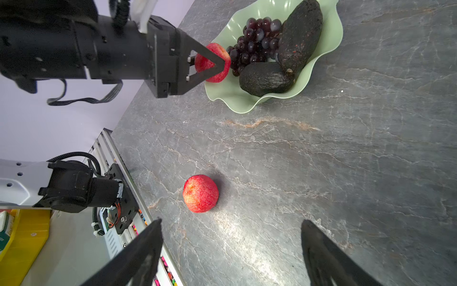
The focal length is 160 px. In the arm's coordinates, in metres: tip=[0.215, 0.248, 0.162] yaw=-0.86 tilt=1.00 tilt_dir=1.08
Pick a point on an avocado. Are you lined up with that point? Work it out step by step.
Avocado: pixel (264, 79)
Going straight down, the gripper lands at: (285, 222)
Error right in the picture ≈ 0.007 m (measured parallel to the ground, though from here the point appears left of the landing spot)
Error up in the picture ≈ 0.191 m
Picture right, in the arm's axes = (cos(yaw), sin(yaw)) = (cos(-0.86), sin(-0.86)) = (0.652, -0.758)
Picture up, in the arm's axes = (-sin(yaw), cos(yaw)) = (0.758, 0.652)
Move = error right * picture right + error up * picture up = 0.007 * (0.652, -0.758) + 0.191 * (0.758, 0.652) = (0.149, 0.119) m
Goal = tip + move = (0.215, 0.248) + (0.149, 0.119) = (0.364, 0.367) m
Distance to move = sqrt(0.149^2 + 0.119^2) = 0.191 m
Lined up (within 0.02 m)? 0.191 >= 0.02, so no
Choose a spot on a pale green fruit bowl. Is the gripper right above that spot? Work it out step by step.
Pale green fruit bowl: pixel (226, 90)
Going straight down, the gripper lands at: (285, 222)
Error right in the picture ≈ -0.065 m
Error up in the picture ≈ 0.202 m
Picture right, in the arm's axes = (cos(yaw), sin(yaw)) = (cos(-0.86), sin(-0.86)) = (0.652, -0.758)
Picture up, in the arm's axes = (-sin(yaw), cos(yaw)) = (0.758, 0.652)
Move = error right * picture right + error up * picture up = -0.065 * (0.652, -0.758) + 0.202 * (0.758, 0.652) = (0.111, 0.181) m
Goal = tip + move = (0.215, 0.248) + (0.111, 0.181) = (0.326, 0.429) m
Distance to move = sqrt(0.111^2 + 0.181^2) = 0.212 m
Lined up (within 0.02 m)? 0.212 >= 0.02, so no
